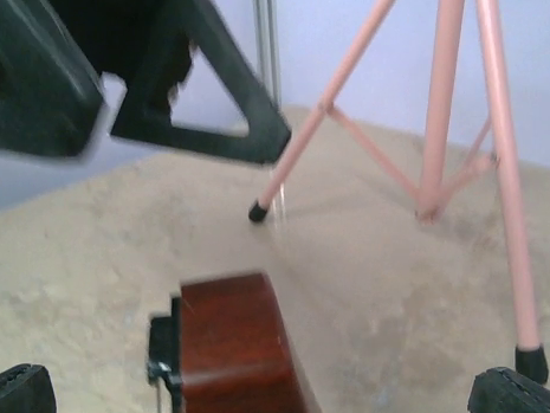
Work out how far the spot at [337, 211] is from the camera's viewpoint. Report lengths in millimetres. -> 541 millimetres
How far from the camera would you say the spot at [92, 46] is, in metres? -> 0.177 metres
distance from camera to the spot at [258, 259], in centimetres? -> 46.5 centimetres
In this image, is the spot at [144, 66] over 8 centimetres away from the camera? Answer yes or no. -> yes
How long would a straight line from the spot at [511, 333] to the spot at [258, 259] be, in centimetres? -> 23.1 centimetres
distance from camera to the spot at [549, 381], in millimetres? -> 318 millimetres
